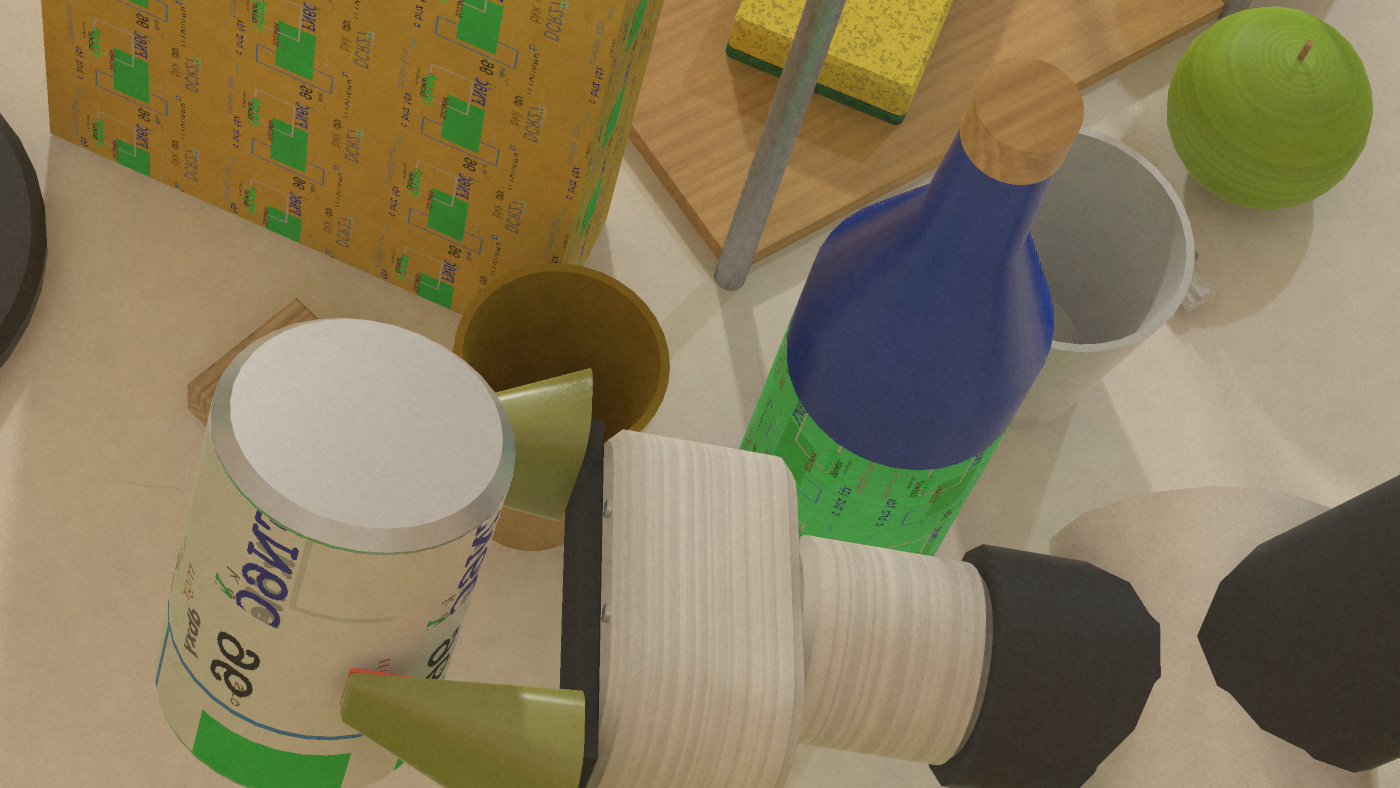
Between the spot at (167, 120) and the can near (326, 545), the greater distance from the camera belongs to the spot at (167, 120).
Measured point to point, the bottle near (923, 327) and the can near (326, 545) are 23.3 centimetres apart.
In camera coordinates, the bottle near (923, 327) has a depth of 85.6 centimetres.
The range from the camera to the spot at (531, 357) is 101.8 centimetres.
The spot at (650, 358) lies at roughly 97.8 centimetres from the camera.
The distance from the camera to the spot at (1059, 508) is 108.0 centimetres.
